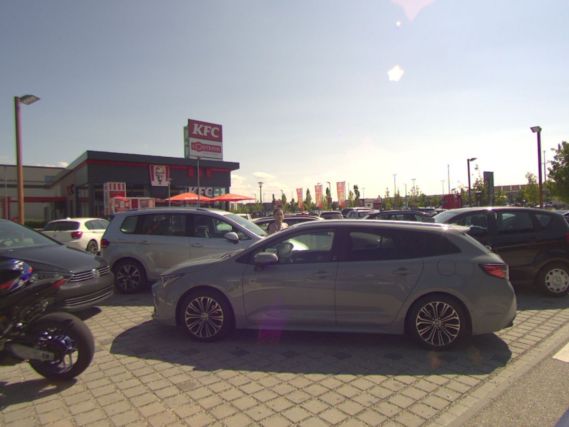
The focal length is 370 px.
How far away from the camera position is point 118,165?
112ft

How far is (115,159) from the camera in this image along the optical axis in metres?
32.5

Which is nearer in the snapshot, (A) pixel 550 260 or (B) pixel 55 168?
(A) pixel 550 260

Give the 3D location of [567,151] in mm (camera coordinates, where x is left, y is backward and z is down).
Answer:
(-15299, -19770, -3203)

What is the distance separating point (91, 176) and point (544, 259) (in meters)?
34.0

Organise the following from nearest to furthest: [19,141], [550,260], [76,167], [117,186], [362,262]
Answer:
1. [362,262]
2. [550,260]
3. [19,141]
4. [117,186]
5. [76,167]

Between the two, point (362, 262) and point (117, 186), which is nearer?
point (362, 262)

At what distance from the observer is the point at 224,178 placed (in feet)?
135

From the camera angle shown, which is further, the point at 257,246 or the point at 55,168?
the point at 55,168

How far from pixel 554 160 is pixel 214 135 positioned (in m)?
65.5

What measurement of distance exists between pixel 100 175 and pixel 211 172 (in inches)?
426

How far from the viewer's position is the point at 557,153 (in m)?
20.1

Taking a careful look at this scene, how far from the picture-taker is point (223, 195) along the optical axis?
116 ft

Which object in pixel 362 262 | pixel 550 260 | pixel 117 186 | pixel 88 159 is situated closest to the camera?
pixel 362 262

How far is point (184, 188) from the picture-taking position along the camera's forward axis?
1508 inches

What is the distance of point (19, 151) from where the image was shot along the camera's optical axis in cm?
1439

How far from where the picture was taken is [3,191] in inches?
2207

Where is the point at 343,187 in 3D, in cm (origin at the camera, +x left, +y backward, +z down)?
(-991, -6219, -422)

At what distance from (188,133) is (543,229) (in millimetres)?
71924

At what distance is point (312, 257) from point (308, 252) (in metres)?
0.10

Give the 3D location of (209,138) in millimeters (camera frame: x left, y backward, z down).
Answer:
(15240, -76520, -14808)

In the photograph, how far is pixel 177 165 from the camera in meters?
36.8

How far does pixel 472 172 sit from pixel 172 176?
29453mm
